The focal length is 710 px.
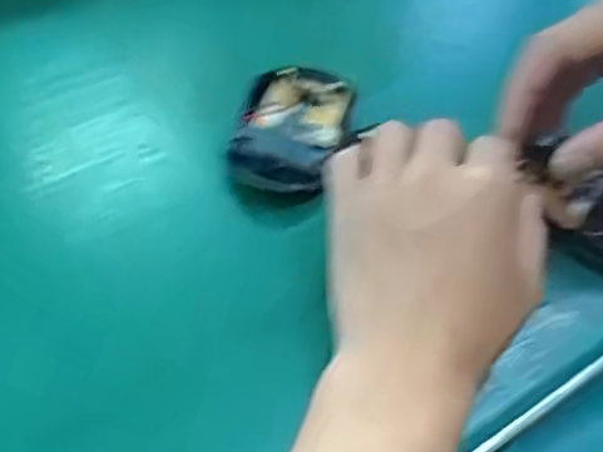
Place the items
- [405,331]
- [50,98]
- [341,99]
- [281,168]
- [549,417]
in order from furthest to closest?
[50,98] → [341,99] → [281,168] → [549,417] → [405,331]

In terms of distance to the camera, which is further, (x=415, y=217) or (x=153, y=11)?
(x=153, y=11)

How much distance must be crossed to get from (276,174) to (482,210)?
0.385 feet

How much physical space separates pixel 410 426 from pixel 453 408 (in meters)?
0.017

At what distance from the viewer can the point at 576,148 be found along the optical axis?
12.80 inches

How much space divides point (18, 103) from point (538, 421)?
0.430 metres

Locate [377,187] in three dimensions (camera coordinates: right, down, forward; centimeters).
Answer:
(3.0, -1.5, 27.9)

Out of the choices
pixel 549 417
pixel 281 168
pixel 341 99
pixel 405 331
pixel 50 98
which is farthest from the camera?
pixel 50 98

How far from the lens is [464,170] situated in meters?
0.272

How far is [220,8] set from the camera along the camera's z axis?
1.928ft

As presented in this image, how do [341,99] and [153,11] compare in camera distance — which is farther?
[153,11]

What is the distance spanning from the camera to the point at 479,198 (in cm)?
26.7

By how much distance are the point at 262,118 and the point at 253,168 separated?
28 mm

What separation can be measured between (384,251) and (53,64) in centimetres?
37.5

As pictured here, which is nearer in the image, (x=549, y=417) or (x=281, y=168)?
(x=549, y=417)

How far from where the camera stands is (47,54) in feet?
1.739

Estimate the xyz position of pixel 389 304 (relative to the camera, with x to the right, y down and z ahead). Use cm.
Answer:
(3.2, 2.9, 26.2)

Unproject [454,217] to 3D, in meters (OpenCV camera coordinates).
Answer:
(0.057, -0.003, 0.266)

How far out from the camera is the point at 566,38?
0.307 metres

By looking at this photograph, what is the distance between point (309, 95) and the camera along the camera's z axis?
0.398 meters

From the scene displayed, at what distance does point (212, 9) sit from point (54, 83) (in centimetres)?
14.3

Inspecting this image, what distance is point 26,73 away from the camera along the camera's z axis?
0.527 m

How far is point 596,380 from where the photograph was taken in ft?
1.025
